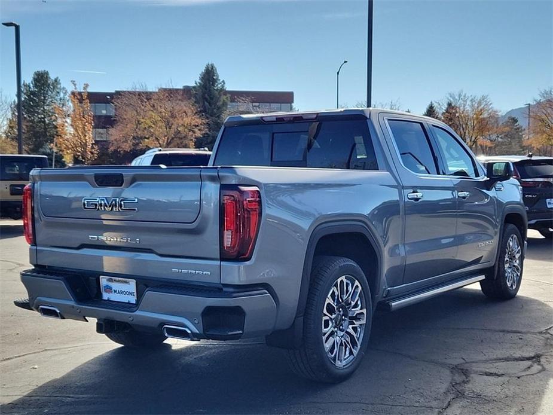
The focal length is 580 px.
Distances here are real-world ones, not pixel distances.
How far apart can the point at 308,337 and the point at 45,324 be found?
11.1 ft

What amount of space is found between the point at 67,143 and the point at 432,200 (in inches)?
1460

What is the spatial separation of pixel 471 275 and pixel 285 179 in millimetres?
3275

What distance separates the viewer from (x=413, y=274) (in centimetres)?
509

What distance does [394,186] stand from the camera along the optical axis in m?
4.78

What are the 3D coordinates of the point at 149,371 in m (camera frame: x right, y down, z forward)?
(-0.99, 1.29, 4.54)

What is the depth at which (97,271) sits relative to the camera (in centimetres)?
397

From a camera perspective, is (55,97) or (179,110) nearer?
(179,110)

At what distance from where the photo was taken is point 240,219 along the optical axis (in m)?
3.44

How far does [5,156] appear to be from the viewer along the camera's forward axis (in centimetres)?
1563

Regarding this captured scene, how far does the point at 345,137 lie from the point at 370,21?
30.2ft

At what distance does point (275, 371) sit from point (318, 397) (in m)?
0.61

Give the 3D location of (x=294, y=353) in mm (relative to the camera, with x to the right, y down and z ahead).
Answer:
(123, 998, 3973)

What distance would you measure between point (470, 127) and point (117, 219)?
45.5m

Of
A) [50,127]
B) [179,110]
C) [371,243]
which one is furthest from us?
[50,127]

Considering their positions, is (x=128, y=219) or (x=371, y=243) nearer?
(x=128, y=219)

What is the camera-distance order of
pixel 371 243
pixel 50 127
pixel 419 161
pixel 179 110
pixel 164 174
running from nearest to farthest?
pixel 164 174
pixel 371 243
pixel 419 161
pixel 179 110
pixel 50 127

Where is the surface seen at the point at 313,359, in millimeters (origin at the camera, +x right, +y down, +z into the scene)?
(252, 1032, 3947)

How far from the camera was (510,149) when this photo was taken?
188ft

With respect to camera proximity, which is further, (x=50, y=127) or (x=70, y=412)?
(x=50, y=127)

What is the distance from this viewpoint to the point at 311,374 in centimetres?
404

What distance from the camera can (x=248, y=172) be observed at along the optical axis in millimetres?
3525

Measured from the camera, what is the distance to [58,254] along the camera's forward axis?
4.17m
